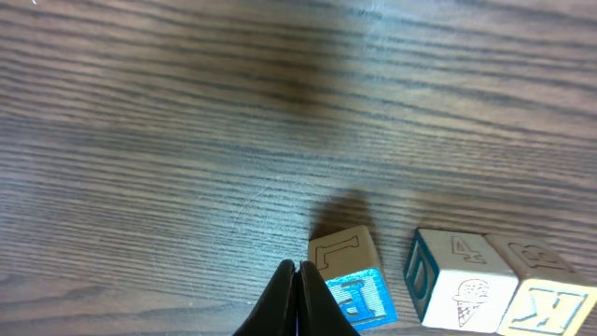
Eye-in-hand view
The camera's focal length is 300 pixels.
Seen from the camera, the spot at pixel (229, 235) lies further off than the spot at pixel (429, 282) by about 3 centimeters.
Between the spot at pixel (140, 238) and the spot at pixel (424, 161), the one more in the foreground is the spot at pixel (424, 161).
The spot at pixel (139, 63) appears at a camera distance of 12 centimeters.
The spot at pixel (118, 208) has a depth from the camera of 15 centimeters.
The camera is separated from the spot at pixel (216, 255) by 15 centimeters.
